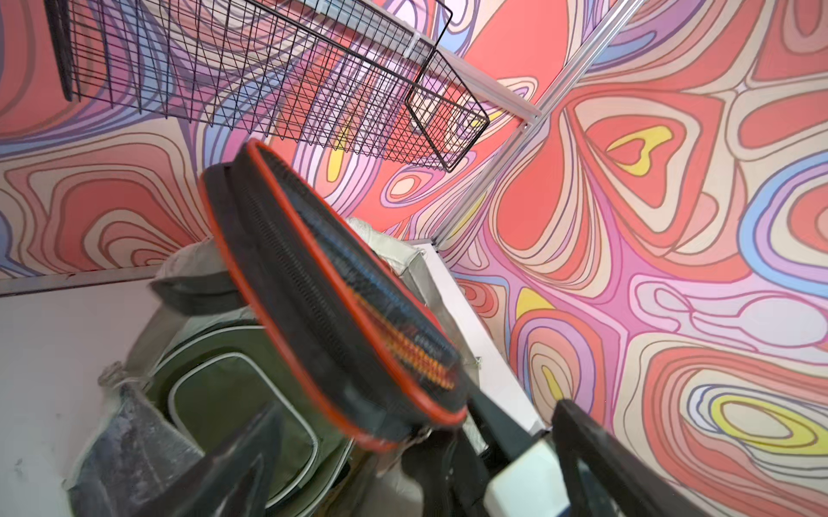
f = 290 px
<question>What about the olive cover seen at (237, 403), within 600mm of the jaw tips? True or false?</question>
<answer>True.</answer>
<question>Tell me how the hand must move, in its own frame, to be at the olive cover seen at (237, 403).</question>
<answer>176mm to the left / 166mm down / 132mm forward.</answer>
